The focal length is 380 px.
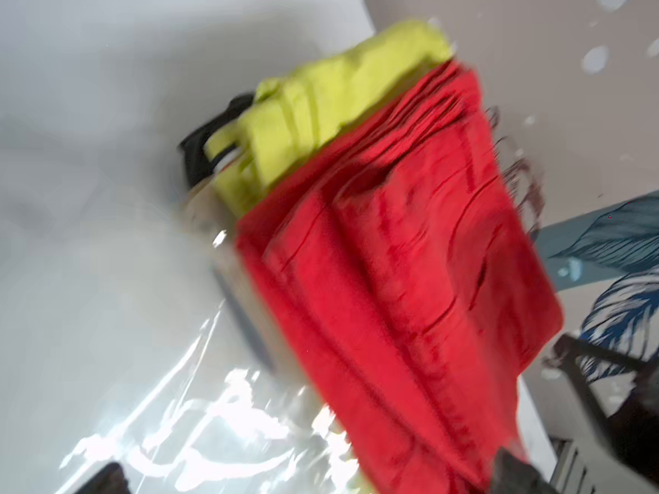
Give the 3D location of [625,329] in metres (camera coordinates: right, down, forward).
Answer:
(0.375, 0.100, 0.496)

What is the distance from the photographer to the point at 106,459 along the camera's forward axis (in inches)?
8.26

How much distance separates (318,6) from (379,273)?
1.332 ft

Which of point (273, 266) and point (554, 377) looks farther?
point (554, 377)

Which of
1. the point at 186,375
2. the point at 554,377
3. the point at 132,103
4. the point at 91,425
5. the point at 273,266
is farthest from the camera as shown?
the point at 554,377

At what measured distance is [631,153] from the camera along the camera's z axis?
0.443 m

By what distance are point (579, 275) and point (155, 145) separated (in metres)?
0.525

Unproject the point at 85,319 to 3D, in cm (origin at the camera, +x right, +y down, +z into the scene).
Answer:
(-15.0, 4.2, 22.3)

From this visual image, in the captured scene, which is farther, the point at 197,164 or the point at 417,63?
the point at 417,63

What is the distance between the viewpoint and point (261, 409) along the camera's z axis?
280mm

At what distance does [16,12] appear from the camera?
0.816 feet

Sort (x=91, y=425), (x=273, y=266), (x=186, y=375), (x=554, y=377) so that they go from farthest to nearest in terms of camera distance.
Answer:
(x=554, y=377)
(x=186, y=375)
(x=91, y=425)
(x=273, y=266)

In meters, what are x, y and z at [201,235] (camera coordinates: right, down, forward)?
(-0.100, -0.008, 0.288)

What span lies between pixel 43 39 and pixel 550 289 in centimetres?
43.2

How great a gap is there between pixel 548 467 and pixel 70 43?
68.7cm

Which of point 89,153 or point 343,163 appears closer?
point 343,163

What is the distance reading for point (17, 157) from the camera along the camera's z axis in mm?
225

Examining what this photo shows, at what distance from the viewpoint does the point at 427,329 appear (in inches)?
7.93

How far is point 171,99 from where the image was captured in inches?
12.04

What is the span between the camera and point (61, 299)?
0.716ft

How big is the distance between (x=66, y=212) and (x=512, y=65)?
511 millimetres

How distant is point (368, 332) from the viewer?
0.694 ft

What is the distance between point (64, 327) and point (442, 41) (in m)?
0.327
